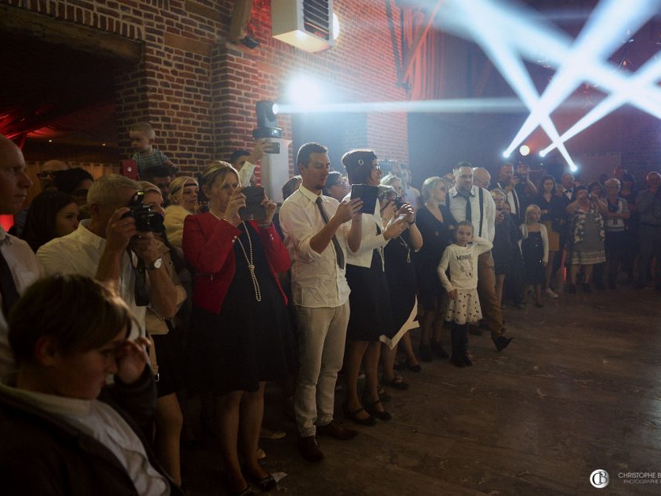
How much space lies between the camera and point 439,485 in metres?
2.39

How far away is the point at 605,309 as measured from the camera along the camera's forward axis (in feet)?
18.6

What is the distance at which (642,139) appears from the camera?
11.5 metres

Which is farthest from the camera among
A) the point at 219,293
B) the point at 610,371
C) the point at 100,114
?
the point at 100,114

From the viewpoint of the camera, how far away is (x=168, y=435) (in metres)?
2.05

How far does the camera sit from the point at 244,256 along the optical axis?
235 centimetres

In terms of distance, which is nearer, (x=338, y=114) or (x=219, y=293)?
(x=219, y=293)

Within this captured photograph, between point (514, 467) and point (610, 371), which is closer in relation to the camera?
point (514, 467)

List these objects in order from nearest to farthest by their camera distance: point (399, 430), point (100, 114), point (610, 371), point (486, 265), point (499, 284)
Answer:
point (399, 430), point (610, 371), point (486, 265), point (499, 284), point (100, 114)

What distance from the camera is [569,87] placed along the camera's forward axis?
1229 centimetres

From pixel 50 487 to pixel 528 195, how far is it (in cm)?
700

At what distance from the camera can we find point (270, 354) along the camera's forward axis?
2.37 metres

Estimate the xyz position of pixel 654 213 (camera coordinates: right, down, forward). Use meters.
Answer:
(4.87, -0.51, 6.80)

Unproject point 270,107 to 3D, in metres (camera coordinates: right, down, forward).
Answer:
(-0.66, -1.54, 5.09)

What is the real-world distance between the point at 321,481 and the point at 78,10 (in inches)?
157

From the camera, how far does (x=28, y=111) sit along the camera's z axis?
6951mm

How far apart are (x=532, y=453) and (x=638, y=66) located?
12.7 meters

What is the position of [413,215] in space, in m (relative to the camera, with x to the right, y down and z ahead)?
(0.57, -0.22, 3.15)

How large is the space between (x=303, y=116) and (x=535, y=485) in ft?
20.9

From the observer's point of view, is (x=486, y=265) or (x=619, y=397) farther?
(x=486, y=265)

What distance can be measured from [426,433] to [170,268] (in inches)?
73.7

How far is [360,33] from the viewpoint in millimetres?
7318

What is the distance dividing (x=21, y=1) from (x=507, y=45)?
12397 millimetres
